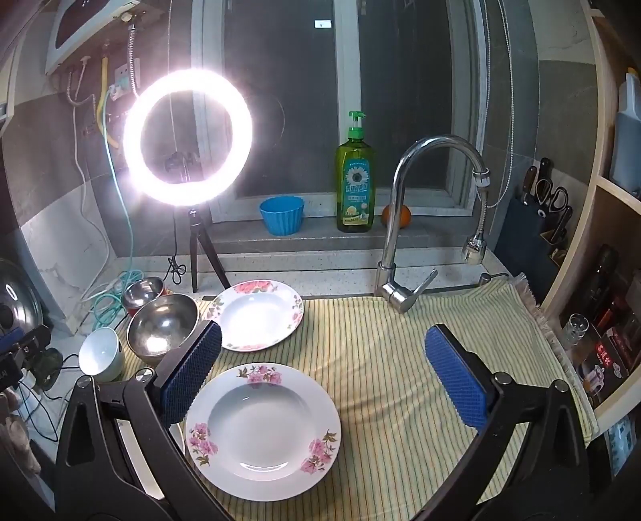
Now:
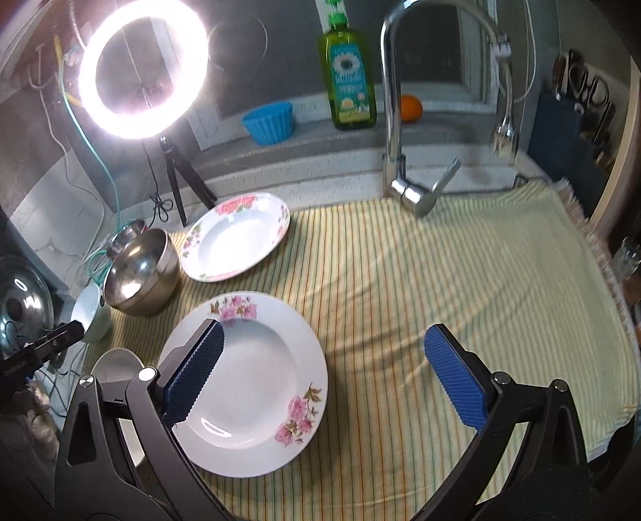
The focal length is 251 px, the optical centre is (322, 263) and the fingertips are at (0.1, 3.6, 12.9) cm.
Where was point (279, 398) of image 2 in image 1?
[301, 442]
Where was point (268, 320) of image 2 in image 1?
[290, 385]
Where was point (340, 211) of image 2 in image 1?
[340, 303]
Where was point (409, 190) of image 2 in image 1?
[396, 293]
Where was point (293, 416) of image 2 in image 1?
[314, 452]
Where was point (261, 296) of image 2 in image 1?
[284, 367]
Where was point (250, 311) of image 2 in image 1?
[275, 378]
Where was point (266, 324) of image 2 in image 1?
[288, 387]
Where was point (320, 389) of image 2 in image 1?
[335, 433]
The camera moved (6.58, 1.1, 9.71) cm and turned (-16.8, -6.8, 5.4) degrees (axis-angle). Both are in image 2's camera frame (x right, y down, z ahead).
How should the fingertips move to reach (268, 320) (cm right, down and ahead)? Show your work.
Same point in image 1: (290, 385)
Lens distortion: small
With the camera's turn undone = (290, 385) rotated by (16.8, 6.8, -5.4) degrees = (329, 304)
Parallax in x = 329 − 268 = 61 px
Pixels from centre = 329 − 322 = 7 px
Depth = (focal length × move right − pixels from centre × move ahead) / parallax = (251 × 6.58 − 7 × 9.71) / 61 = (1651.58 − 67.97) / 61 = 1583.61 / 61 = 26.0 cm
Right of the camera ≈ -5.8 cm
Down from the camera ≈ 6.1 cm
Offset = (right, down, depth) − fingertips = (-5.8, 6.1, 26.0) − (0.1, 3.6, 12.9) = (-5.9, 2.5, 13.1) cm
Would the fingertips close on that exact spot? no
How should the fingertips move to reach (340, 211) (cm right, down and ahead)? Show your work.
Same point in image 1: (340, 303)
Lens distortion: small
With the camera's turn undone = (340, 303) rotated by (16.8, 6.8, -5.4) degrees = (371, 226)
Parallax in x = 371 − 340 = 31 px
Pixels from centre = 371 − 322 = 49 px
Depth = (focal length × move right − pixels from centre × move ahead) / parallax = (251 × 6.58 − 49 × 9.71) / 31 = (1651.58 − 475.79) / 31 = 1175.79 / 31 = 37.9 cm
Right of the camera ≈ 2.9 cm
Down from the camera ≈ -8.0 cm
Offset = (right, down, depth) − fingertips = (2.9, -8.0, 37.9) − (0.1, 3.6, 12.9) = (2.8, -11.6, 25.0) cm
Would the fingertips close on that exact spot? no
